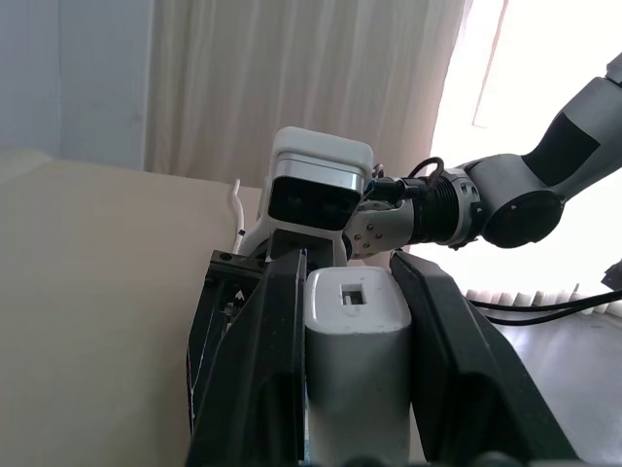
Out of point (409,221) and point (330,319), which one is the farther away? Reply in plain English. Point (409,221) sits farther back.
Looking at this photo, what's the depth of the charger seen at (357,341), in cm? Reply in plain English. Estimated at 7.2cm.
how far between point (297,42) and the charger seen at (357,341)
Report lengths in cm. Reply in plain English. approx 128.7cm
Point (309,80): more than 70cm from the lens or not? Yes
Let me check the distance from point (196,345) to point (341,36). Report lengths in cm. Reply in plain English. That's roughly 126.1cm.
